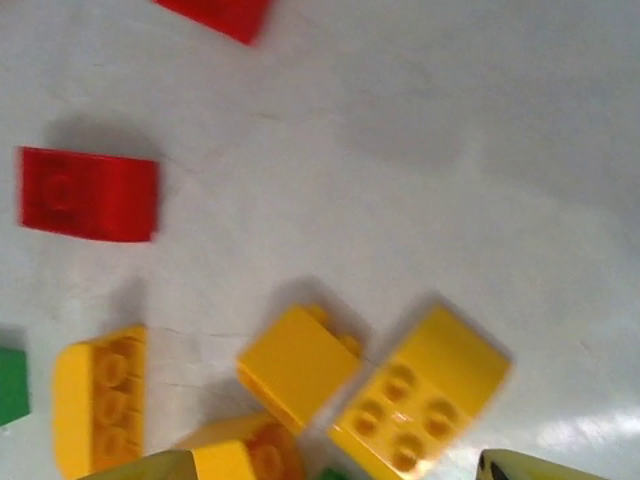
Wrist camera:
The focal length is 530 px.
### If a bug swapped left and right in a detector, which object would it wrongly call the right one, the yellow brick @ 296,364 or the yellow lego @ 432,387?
The yellow brick.

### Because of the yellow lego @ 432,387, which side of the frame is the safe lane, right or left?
Left.

